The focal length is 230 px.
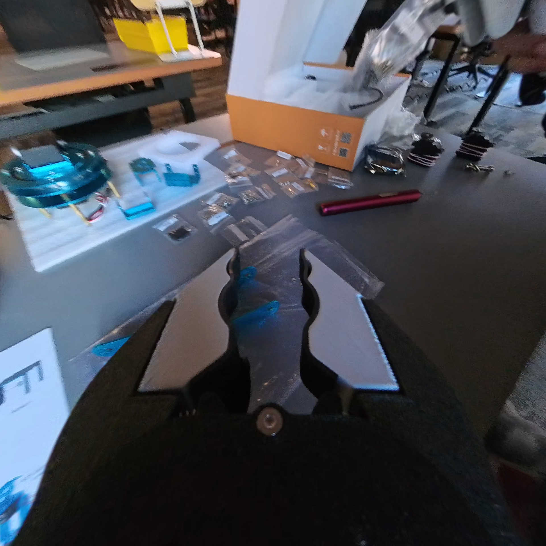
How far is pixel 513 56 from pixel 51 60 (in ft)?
5.379

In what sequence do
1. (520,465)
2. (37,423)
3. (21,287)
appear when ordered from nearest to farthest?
(37,423) < (21,287) < (520,465)

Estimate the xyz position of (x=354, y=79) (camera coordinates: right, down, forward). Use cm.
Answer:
(18.7, -44.3, 52.5)

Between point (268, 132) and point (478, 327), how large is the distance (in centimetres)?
46.9

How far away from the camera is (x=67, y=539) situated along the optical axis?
0.121ft

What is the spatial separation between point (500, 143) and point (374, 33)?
2.589 metres

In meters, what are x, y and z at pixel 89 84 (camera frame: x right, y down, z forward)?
(-0.681, -0.702, 0.851)

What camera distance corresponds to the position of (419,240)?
0.321m

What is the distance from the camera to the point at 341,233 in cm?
33.1

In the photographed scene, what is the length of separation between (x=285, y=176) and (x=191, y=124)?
13.55 inches

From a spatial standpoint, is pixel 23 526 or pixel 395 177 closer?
pixel 23 526

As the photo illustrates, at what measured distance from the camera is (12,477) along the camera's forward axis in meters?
0.173

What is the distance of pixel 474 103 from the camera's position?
2805mm

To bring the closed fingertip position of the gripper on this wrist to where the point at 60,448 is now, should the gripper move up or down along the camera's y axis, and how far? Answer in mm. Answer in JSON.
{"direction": "down", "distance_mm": 53}

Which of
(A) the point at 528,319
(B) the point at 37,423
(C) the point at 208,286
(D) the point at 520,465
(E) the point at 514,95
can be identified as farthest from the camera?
(E) the point at 514,95

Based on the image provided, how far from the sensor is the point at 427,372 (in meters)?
0.066

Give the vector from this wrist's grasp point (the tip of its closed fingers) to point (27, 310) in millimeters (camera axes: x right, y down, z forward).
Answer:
(-279, 58, 108)

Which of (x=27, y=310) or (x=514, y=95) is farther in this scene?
(x=514, y=95)

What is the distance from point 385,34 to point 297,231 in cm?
21.3

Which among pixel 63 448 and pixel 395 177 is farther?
pixel 395 177

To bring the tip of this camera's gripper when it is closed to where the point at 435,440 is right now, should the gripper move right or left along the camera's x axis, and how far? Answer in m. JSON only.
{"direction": "right", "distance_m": 0.037}

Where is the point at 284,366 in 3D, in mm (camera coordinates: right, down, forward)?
(11, 90, 219)

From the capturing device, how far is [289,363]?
221 millimetres

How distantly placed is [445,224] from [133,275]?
17.36 inches

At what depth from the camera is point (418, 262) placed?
29.6cm

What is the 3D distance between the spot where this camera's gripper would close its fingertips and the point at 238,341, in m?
0.123

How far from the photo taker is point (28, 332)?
9.59 inches
